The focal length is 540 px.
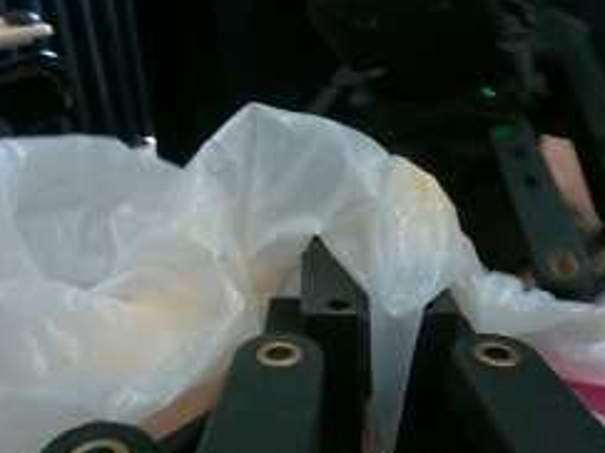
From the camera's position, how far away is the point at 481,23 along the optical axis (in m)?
0.14

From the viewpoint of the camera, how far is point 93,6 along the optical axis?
178.1 centimetres

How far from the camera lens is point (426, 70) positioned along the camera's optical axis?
0.547 ft

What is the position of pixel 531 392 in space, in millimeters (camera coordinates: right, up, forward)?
(28, -21, 66)

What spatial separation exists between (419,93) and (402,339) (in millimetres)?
100

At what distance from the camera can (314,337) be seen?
0.08m

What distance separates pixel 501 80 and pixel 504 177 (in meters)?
0.04

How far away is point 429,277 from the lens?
9.1cm

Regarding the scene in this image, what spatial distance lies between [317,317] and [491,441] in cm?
3.2

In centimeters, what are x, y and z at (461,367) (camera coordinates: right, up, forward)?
(2.1, -1.9, 7.2)

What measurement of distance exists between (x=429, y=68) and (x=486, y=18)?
3.1cm

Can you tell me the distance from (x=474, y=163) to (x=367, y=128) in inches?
1.33

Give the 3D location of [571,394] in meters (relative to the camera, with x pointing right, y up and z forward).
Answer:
(0.033, -0.021, 0.065)

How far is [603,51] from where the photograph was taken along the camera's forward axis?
1.10 meters

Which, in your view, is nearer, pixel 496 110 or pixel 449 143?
pixel 496 110

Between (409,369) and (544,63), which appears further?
(544,63)

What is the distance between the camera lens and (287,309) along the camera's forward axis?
99 mm

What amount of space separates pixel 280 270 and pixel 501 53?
3.33 inches

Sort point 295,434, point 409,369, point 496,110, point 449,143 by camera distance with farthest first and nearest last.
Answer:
point 449,143 → point 496,110 → point 409,369 → point 295,434

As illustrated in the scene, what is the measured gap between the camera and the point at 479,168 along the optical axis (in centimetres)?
15.3

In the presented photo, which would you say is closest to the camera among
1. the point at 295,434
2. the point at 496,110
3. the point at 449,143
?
the point at 295,434

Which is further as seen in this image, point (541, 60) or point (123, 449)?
point (541, 60)

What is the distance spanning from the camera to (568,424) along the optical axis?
6.0cm
